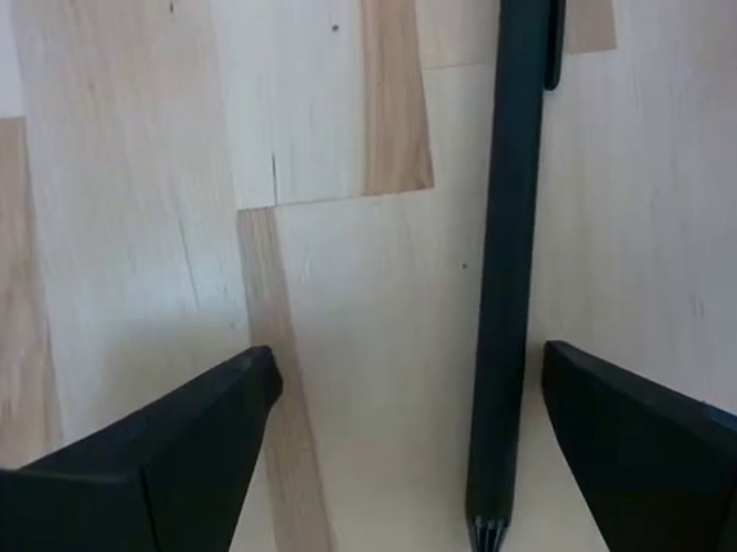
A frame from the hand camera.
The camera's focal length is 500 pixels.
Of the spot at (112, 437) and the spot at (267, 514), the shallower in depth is the spot at (112, 437).
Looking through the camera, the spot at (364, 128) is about 11.1 centimeters away.
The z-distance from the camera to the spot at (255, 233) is 11.3 centimeters.
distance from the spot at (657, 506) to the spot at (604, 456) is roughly 1.2 centimeters
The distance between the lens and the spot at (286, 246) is 11.4 centimeters.
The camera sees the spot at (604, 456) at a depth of 8.4 centimeters.
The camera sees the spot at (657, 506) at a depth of 7.2 centimeters.
